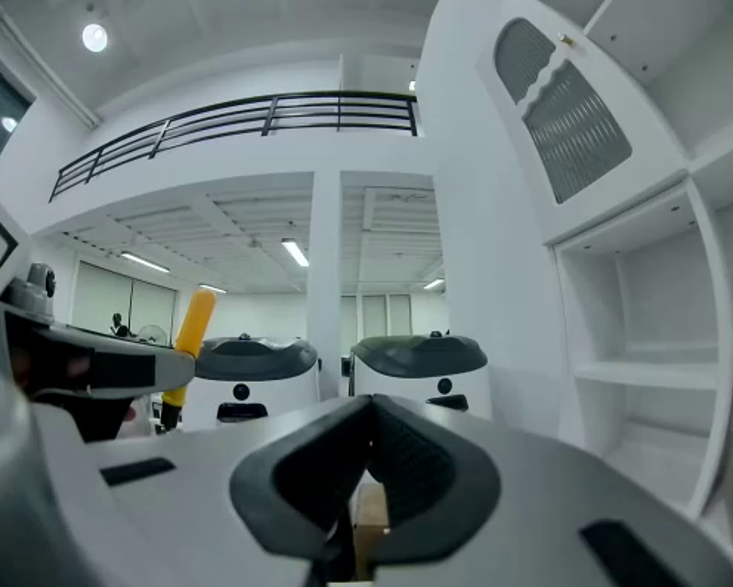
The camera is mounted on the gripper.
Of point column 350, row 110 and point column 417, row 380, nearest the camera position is point column 417, row 380.
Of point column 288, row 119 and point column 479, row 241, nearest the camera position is point column 479, row 241.
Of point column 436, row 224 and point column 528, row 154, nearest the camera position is point column 528, row 154.
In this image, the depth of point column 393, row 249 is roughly 3.92 metres.
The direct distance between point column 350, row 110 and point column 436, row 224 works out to 1.90 metres.
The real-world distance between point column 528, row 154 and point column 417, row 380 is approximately 0.71 metres.
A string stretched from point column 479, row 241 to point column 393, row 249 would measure 2.85 metres.
